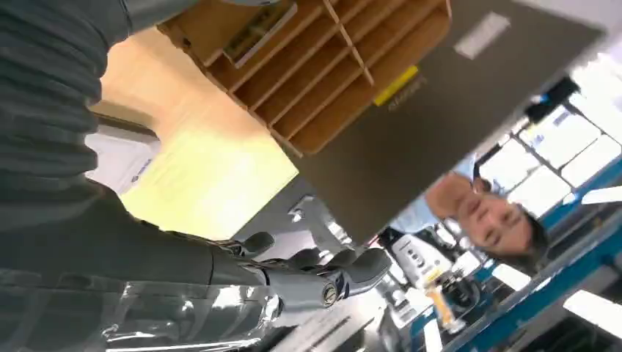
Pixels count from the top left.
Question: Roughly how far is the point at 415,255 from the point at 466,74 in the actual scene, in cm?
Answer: about 193.4 centimetres

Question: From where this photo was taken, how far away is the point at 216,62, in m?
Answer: about 0.242 metres

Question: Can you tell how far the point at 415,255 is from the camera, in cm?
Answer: about 212.4 centimetres

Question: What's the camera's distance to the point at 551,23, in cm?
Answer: about 34.8 centimetres

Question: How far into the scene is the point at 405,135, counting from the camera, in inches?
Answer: about 15.0 inches

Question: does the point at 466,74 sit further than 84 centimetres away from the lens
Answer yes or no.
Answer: no

